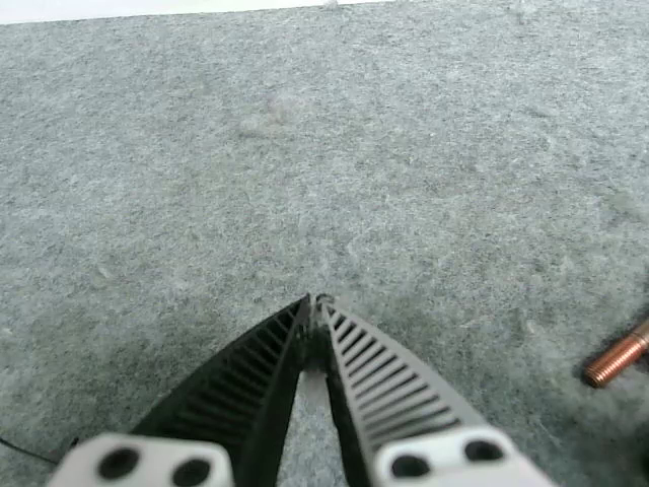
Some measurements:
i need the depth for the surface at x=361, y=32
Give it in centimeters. 37.2 cm.
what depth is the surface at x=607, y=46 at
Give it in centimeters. 33.6 cm.
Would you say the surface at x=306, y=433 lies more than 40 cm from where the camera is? No.
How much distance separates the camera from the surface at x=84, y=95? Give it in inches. 13.8 in.
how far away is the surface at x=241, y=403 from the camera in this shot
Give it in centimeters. 9.0 cm.
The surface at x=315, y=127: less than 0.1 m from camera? No.
